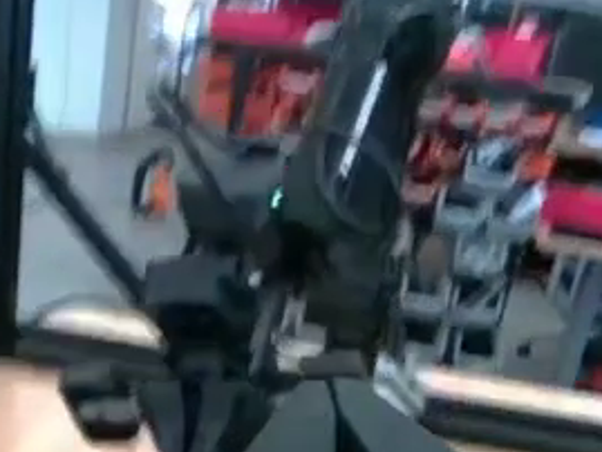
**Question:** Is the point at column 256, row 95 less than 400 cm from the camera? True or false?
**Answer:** True.

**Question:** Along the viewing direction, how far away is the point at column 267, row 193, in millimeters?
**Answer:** 439 mm.

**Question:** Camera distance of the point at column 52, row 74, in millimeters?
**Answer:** 4677 mm.

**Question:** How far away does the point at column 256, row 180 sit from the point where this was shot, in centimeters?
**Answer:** 43.8 cm.

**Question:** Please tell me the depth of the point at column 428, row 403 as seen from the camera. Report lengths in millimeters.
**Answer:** 731 mm.

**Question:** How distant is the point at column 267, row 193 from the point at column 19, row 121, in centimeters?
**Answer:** 32.5 cm.

